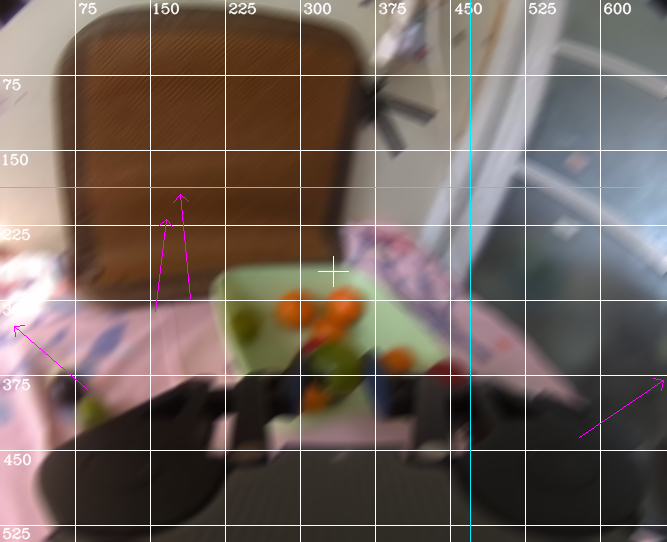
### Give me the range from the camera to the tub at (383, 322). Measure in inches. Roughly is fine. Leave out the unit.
13

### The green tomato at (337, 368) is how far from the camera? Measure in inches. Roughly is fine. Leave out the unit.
6

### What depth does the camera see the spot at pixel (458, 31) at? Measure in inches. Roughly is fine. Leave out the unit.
15

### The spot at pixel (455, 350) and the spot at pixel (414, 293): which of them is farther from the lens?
spot at pixel (414, 293)

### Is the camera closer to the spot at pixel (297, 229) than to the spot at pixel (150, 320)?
No.

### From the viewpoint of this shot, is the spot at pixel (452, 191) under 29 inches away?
Yes.

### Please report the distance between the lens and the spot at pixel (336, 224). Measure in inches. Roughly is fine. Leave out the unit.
19

